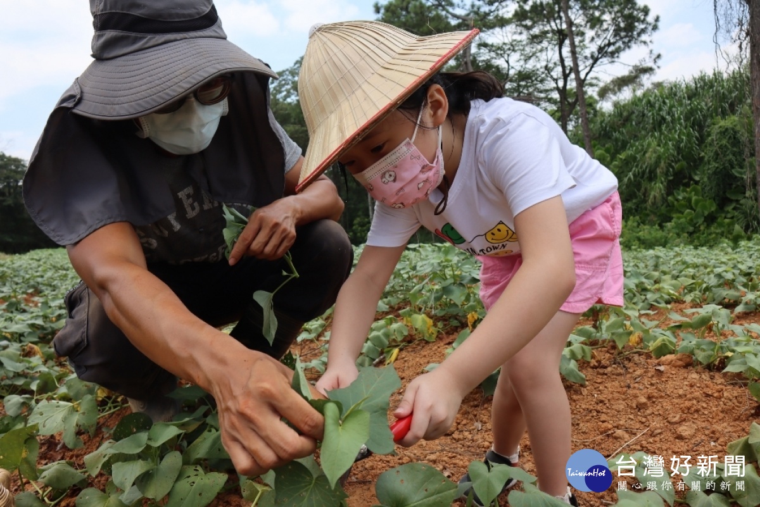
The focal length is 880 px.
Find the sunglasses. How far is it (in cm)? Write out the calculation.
Pixel: (204, 94)
Opposite edges: (156, 113), (232, 83)
Span in pixels = sqrt((232 - 156)^2 + (113 - 83)^2) = 82 px
Real span ≈ 11.8 cm
Distance = focal length * real span / span in pixels = 880 * 11.8 / 82 = 126.6 cm
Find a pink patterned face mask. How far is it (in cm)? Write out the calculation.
Pixel: (403, 174)
Opposite edges: (369, 194), (441, 152)
Span in pixels = sqrt((441 - 369)^2 + (194 - 152)^2) = 83 px
Real span ≈ 11.6 cm
Distance = focal length * real span / span in pixels = 880 * 11.6 / 83 = 123.0 cm
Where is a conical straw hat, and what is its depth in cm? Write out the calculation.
Pixel: (361, 82)
Opposite edges: (296, 188), (475, 29)
Span in pixels = sqrt((475 - 296)^2 + (188 - 29)^2) = 239 px
Real span ≈ 32.4 cm
Distance = focal length * real span / span in pixels = 880 * 32.4 / 239 = 119.3 cm
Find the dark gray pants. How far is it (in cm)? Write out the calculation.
Pixel: (210, 307)
Opposite edges: (60, 354), (352, 259)
Span in pixels = sqrt((352 - 60)^2 + (354 - 259)^2) = 307 px
Real span ≈ 52.4 cm
Distance = focal length * real span / span in pixels = 880 * 52.4 / 307 = 150.2 cm
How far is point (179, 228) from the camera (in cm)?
139.6
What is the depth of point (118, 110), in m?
1.16
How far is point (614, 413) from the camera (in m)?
1.52
